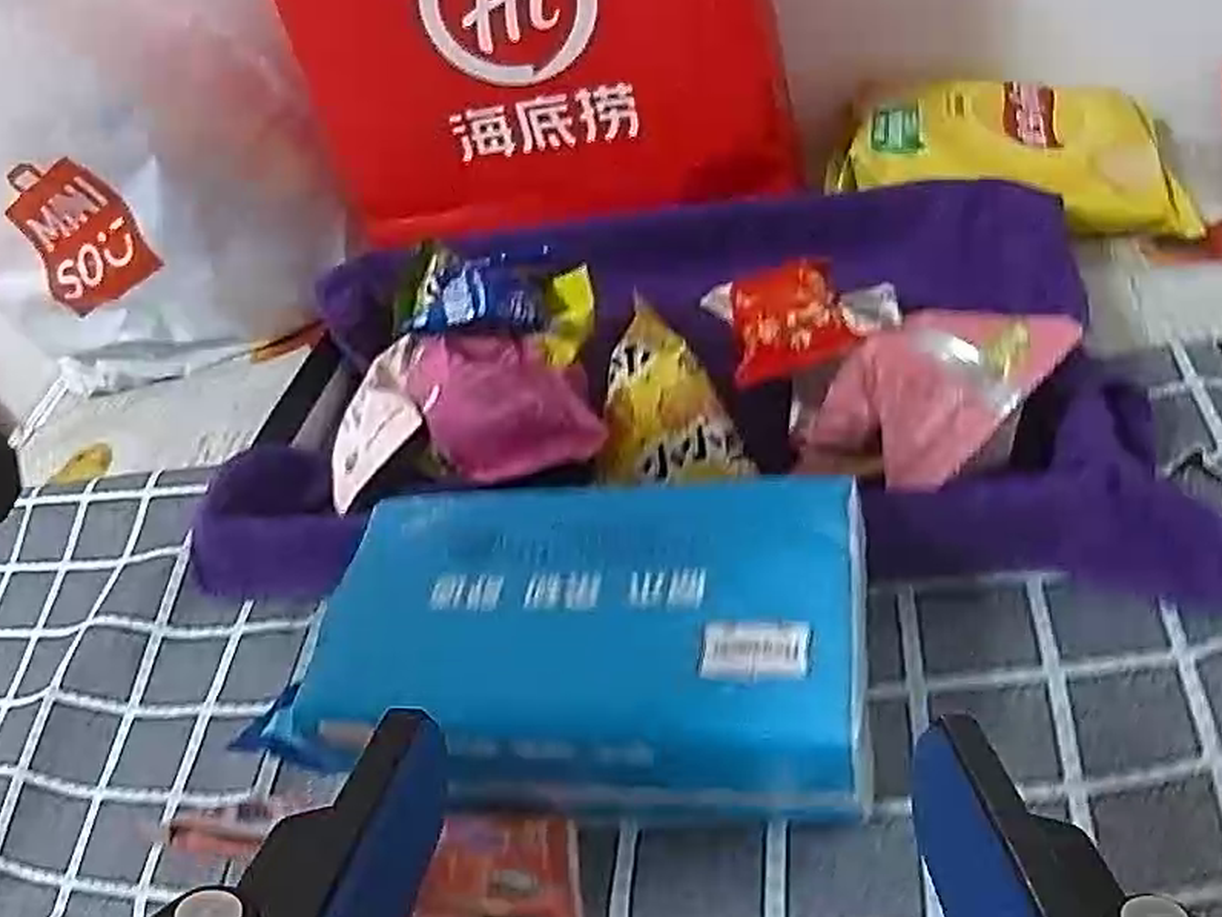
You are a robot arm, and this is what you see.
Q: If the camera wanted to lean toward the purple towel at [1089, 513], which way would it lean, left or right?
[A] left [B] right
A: B
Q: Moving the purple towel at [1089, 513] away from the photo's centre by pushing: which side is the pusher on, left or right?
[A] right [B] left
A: B
